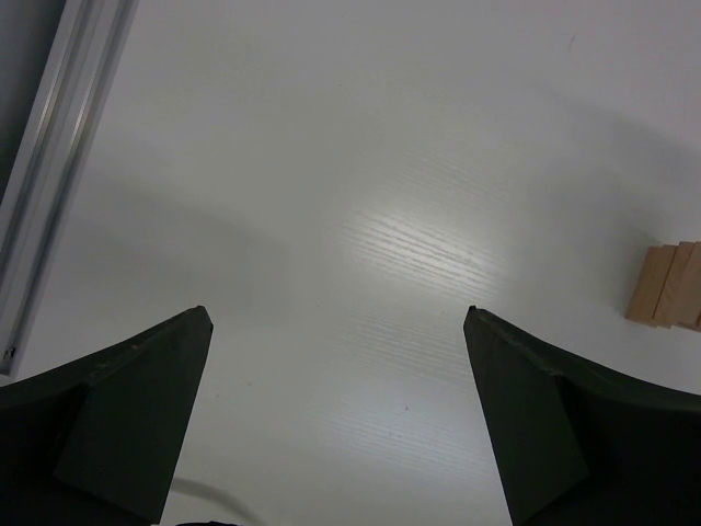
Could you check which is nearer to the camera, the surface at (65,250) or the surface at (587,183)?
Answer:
the surface at (65,250)
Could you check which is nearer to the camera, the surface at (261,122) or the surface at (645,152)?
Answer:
the surface at (261,122)
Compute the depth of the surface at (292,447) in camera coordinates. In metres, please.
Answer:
0.368 m
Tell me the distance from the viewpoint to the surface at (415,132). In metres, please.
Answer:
0.359 m
